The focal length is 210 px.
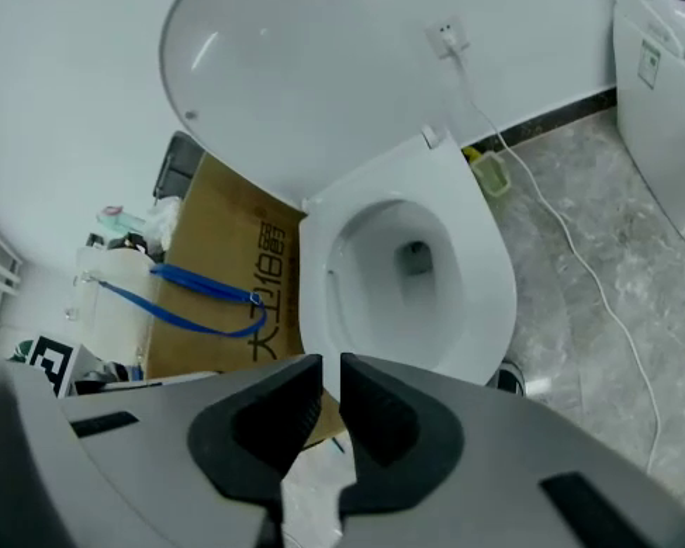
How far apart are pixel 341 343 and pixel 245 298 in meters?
0.208

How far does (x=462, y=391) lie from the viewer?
7.0cm

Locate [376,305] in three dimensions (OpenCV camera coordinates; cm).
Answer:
(7.9, 7.4, 49.5)

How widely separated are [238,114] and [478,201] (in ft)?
1.295

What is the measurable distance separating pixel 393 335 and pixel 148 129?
92.7 centimetres

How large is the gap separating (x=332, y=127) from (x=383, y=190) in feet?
0.453

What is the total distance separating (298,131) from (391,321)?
43.0 centimetres

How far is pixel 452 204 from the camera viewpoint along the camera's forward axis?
0.926ft

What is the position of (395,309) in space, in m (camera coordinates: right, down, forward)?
(0.125, 0.085, 0.494)

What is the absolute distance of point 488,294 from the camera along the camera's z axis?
250 mm

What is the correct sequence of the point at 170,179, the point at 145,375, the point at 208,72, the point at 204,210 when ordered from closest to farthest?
the point at 208,72 → the point at 145,375 → the point at 204,210 → the point at 170,179

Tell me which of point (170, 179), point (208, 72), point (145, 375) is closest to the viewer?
point (208, 72)

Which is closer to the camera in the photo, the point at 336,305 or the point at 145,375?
the point at 145,375

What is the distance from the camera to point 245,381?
7.6cm

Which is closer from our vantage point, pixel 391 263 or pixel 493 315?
pixel 493 315

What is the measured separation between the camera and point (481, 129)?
51.8 centimetres

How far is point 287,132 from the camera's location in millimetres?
305

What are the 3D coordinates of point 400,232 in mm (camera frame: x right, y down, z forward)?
(140, -98, 499)

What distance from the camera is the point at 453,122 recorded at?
50.7cm

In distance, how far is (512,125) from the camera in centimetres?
48.6

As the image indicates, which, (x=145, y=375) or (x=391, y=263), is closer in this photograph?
(x=145, y=375)

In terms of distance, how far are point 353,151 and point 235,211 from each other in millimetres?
312

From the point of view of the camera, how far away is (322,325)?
1.337ft
